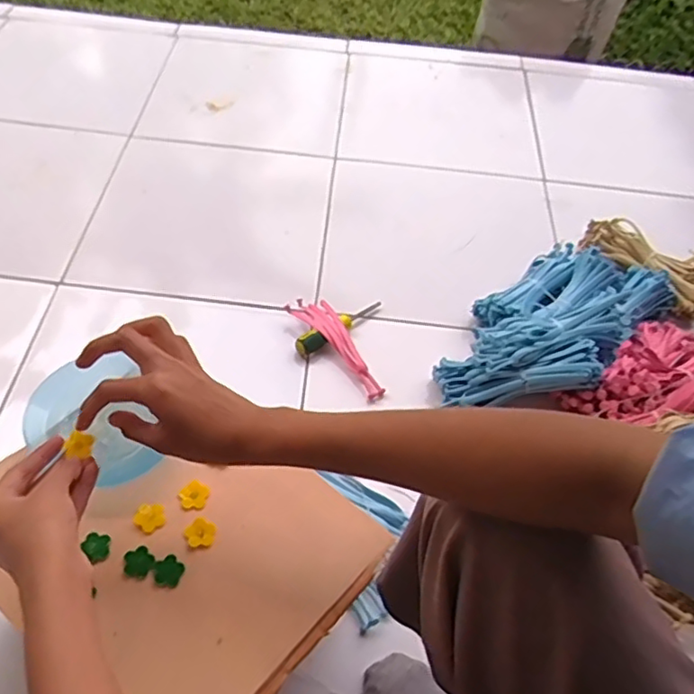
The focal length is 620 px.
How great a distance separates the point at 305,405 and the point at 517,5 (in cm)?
121.5

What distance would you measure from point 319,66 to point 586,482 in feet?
4.070

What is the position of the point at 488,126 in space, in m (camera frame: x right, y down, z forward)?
(0.261, -0.412, 1.215)

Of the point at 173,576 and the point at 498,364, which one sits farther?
the point at 498,364

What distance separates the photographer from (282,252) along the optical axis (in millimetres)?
2079

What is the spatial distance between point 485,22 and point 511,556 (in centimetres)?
160.9

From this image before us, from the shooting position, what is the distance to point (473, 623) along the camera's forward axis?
0.369 metres

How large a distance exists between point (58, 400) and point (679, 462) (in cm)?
43.6

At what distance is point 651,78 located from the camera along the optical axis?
136.0 centimetres

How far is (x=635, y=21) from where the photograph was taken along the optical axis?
1872 millimetres

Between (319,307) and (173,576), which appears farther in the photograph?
(319,307)

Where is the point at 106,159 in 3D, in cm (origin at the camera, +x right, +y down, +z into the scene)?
(-45.1, -34.8, 114.3)

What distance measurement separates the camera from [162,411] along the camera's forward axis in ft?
1.291

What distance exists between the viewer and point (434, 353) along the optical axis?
904 millimetres

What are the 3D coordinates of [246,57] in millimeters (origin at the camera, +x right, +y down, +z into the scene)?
(-214, -602, 1313)

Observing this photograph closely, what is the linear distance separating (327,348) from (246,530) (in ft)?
1.390

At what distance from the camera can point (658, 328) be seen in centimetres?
89.1

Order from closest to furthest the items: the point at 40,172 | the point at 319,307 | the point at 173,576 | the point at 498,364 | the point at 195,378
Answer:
the point at 195,378
the point at 173,576
the point at 498,364
the point at 319,307
the point at 40,172

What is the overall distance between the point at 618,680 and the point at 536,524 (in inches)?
3.85

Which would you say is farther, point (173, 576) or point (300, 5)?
point (300, 5)

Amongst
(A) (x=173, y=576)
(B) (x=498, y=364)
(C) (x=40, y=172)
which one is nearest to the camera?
(A) (x=173, y=576)

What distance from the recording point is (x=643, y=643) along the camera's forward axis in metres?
0.357

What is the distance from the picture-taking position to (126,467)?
493 mm
